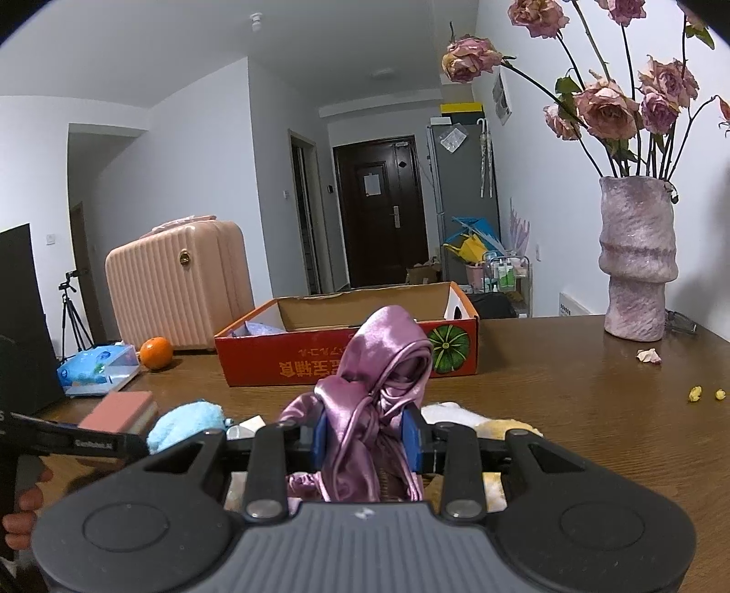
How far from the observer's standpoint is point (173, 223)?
23.42 inches

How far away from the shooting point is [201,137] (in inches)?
99.18

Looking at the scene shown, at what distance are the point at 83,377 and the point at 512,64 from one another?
2.167m

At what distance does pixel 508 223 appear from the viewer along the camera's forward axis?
2.349 metres

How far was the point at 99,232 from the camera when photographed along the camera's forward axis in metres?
3.092

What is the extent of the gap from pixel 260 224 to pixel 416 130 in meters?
2.812

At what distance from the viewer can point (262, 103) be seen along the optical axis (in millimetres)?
2573

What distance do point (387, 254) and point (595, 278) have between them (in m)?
3.965

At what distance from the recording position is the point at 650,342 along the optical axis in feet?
1.237

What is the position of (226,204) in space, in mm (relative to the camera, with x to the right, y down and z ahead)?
(-1234, -1109, 2690)

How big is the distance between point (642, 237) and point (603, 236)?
7.5 cm

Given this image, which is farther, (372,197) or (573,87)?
(372,197)

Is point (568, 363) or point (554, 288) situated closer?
point (568, 363)

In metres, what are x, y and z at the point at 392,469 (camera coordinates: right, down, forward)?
(0.011, 0.057, 0.131)

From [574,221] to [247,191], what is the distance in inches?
98.71

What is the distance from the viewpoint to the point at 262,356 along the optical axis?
0.408 meters

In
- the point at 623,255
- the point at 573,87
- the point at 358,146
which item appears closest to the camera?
the point at 573,87

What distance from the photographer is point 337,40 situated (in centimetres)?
223.7

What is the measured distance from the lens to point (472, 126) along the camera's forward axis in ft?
8.152

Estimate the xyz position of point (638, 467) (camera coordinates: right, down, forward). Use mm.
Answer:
(214, 108, 185)

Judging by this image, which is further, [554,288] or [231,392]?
[554,288]

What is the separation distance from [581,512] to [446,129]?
10.314ft

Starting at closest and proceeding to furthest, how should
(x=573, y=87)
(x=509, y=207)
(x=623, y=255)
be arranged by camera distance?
(x=573, y=87), (x=623, y=255), (x=509, y=207)
